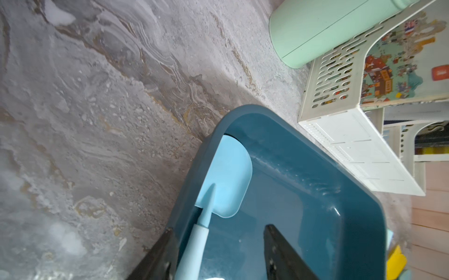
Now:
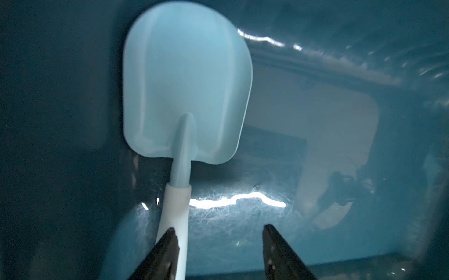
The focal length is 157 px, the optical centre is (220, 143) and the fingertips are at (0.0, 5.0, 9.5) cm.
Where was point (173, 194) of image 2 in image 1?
[199, 230]
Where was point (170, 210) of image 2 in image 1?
[196, 241]
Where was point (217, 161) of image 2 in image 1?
[225, 215]
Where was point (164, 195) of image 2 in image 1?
[191, 232]
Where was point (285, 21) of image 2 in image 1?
[265, 153]
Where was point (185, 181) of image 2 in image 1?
[207, 223]
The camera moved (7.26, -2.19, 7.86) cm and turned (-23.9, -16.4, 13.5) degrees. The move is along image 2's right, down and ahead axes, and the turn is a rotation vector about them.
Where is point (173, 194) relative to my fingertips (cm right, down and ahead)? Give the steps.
Match in image 1: (199, 230)
Lens distortion: small
With the camera's turn undone = (199, 230) rotated by (23.9, 16.4, -13.5) degrees = (256, 155)
Shift in x = 256 - 173 = 83 px
Pixels from centre = 256 - 220 = 36 px
Depth = (focal length × move right - pixels from centre × move ahead) / shift = (157 × 7.26 - 36 × 7.86) / 83 = (1139.82 - 282.96) / 83 = 856.86 / 83 = 10.3 cm
Right of the camera ≈ -3.1 cm
Down from the camera ≈ 3.1 cm
Offset = (right, down, depth) - fingertips = (-3.1, 3.1, 10.3) - (0.0, 5.0, 9.5) = (-3.1, -1.9, 0.8) cm
Between the fingers? no
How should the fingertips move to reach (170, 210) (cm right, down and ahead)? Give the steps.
Match in image 1: (196, 241)
Lens distortion: small
With the camera's turn undone = (196, 241) rotated by (23.9, 16.4, -13.5) degrees = (255, 164)
Shift in x = 255 - 170 = 85 px
Pixels from centre = 255 - 220 = 35 px
Depth = (focal length × move right - pixels from centre × move ahead) / shift = (157 × 7.26 - 35 × 7.86) / 85 = (1139.82 - 275.1) / 85 = 864.72 / 85 = 10.2 cm
Right of the camera ≈ -3.3 cm
Down from the camera ≈ 4.1 cm
Offset = (right, down, depth) - fingertips = (-3.3, 4.1, 10.2) - (0.0, 5.0, 9.5) = (-3.3, -0.9, 0.7) cm
Between the fingers? maybe
